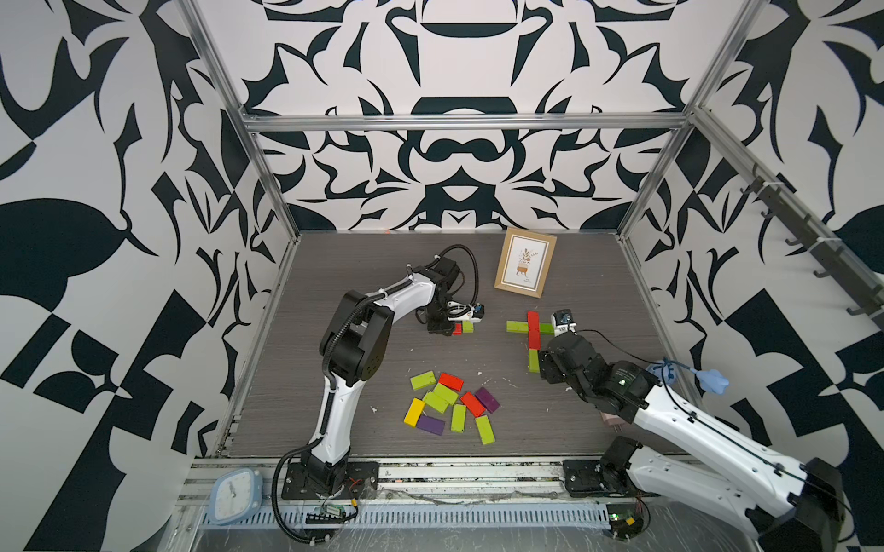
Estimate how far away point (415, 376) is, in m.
0.89
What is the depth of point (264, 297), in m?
1.10
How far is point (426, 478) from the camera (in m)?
0.77
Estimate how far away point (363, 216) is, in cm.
122.3
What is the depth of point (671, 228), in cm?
103.6
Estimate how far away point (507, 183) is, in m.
1.12
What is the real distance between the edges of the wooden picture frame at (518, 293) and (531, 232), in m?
0.19
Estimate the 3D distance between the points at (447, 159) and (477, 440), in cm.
77.4
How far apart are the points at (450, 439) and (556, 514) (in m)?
0.26
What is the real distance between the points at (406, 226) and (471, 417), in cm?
69.0
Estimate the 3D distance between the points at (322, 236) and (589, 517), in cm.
109.2
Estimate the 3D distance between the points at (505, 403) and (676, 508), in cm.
39.4
